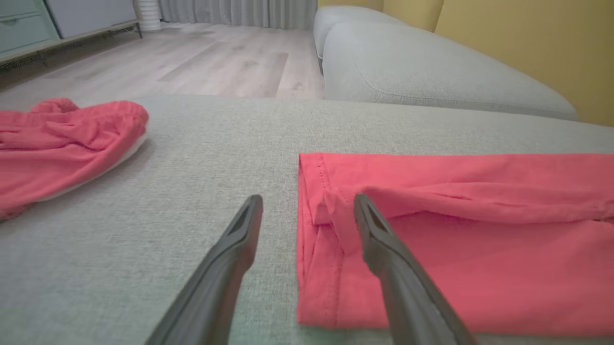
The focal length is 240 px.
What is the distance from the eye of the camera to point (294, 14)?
3043 millimetres

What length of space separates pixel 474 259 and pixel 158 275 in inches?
7.02

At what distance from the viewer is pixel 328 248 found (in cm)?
13.0

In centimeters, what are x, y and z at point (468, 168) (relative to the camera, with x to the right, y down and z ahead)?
(12.6, -1.1, 18.0)

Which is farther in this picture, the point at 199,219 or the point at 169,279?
the point at 199,219

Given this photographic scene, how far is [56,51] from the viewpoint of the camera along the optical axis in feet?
5.847

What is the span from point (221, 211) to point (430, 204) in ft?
0.425

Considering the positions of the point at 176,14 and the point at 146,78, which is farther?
the point at 176,14

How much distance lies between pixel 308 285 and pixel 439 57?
75.4cm

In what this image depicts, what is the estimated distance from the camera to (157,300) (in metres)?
0.116

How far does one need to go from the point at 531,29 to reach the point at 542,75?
177mm

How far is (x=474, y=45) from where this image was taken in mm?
978

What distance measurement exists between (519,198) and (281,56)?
2114mm

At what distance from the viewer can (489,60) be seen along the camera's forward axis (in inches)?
27.43

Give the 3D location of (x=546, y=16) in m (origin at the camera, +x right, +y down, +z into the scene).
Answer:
(0.727, -0.509, 0.659)

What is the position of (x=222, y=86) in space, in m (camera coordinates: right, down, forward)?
(-0.487, -0.562, 1.351)

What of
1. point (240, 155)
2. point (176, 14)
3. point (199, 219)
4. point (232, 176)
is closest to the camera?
point (199, 219)

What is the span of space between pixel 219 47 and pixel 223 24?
1.407 metres

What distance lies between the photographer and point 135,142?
19.3cm

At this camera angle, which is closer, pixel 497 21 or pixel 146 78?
pixel 497 21

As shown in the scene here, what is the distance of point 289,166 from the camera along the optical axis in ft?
0.649

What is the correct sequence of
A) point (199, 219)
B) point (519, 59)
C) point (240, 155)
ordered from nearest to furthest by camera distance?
point (199, 219), point (240, 155), point (519, 59)

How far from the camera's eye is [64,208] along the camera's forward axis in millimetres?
156
